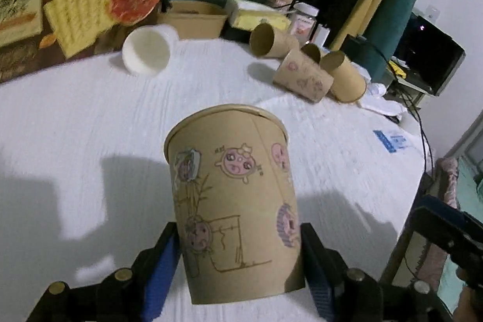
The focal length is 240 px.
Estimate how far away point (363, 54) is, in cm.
89.2
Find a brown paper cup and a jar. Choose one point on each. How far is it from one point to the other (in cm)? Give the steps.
Brown paper cup: at (235, 203), depth ≈ 9.2 cm
Jar: at (304, 18), depth ≈ 51.5 cm
Difference across the image ≈ 42.9 cm
Depth difference = 51.5 - 9.2 = 42.3 cm
Distance = √(difference across the image² + depth difference²) = √(42.9² + 42.3²) = 60.2 cm
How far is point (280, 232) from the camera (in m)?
0.092
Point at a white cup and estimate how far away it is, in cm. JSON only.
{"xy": [148, 48], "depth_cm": 28.6}
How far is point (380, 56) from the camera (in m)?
0.850
